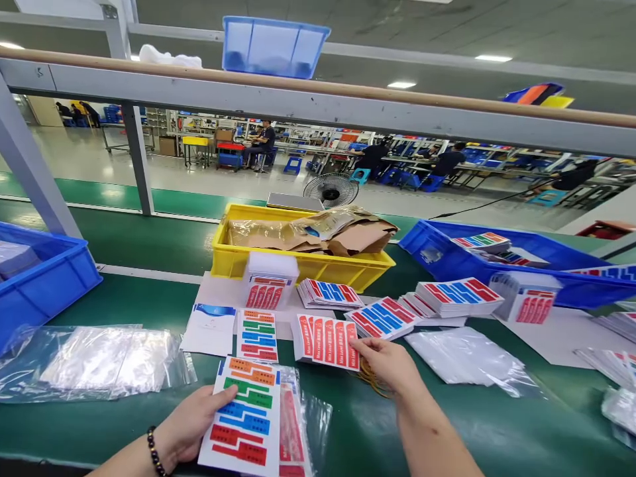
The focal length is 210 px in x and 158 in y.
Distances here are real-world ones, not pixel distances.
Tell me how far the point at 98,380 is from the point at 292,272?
1.447 ft

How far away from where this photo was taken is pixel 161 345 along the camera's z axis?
1.071ft

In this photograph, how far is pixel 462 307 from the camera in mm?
700

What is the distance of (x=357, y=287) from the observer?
0.729m

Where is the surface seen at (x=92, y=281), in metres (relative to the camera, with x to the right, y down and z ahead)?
(-0.529, 0.144, 0.353)

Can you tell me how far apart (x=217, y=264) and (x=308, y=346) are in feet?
1.048

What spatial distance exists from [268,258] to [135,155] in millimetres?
682

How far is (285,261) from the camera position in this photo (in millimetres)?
508

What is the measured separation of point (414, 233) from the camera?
1122mm

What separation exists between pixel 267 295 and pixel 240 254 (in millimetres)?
153

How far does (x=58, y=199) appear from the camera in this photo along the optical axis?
0.876 feet

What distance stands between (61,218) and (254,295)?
492 mm

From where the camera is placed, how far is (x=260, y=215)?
0.750 metres

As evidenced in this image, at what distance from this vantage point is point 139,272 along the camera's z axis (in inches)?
17.72

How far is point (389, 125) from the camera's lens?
14.97 inches

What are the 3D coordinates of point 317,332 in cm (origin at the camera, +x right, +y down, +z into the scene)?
(-0.2, 24.5, 44.4)

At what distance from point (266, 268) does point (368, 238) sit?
0.915 ft

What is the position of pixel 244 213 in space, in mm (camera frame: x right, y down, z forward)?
(-252, -122, 729)
